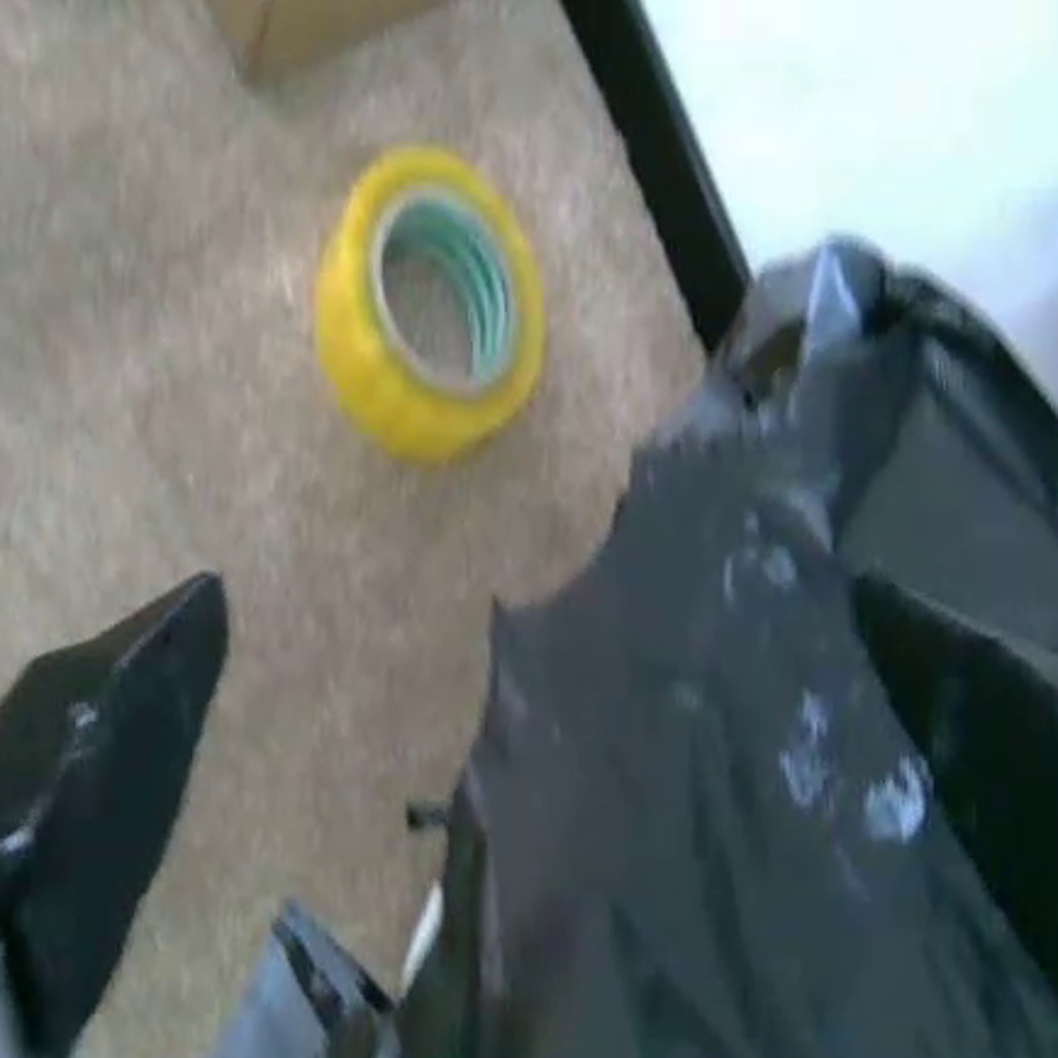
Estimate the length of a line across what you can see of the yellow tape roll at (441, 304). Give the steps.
True size ≈ 13.2 cm
Edge pixels: (318, 304), (542, 304)
Size in pixels = 542 - 318 = 224 px
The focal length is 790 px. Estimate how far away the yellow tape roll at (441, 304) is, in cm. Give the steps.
Distance from the camera = focal length · true size / size in pixels = 790 · 13.2 / 224 = 46.6 cm
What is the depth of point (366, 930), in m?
0.375
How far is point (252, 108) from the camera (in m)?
0.429
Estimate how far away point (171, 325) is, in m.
0.382
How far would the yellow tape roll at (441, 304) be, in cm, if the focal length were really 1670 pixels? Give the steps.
Distance from the camera = focal length · true size / size in pixels = 1670 · 13.2 / 224 = 98.4 cm
